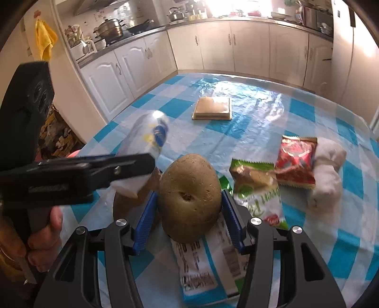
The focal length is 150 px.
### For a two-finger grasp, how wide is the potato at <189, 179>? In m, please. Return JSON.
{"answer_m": 0.050}

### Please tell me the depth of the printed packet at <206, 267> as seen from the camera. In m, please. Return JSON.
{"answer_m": 0.090}

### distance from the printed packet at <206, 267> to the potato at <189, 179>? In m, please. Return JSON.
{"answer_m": 0.074}

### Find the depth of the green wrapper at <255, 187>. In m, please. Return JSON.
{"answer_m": 0.114}

